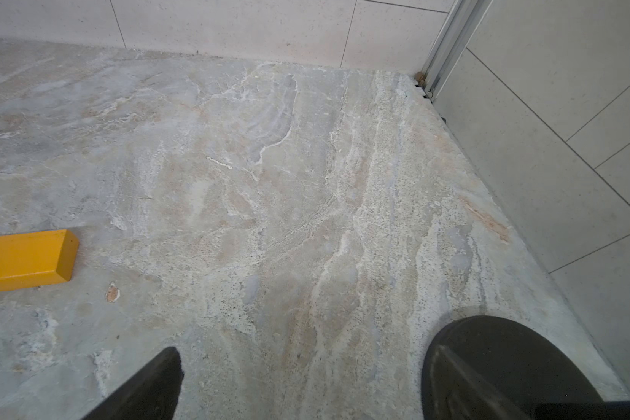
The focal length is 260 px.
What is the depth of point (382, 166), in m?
0.280
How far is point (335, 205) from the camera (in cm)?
23.8
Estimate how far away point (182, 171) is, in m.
0.234
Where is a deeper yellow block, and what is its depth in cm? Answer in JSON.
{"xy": [7, 262], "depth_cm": 15.2}
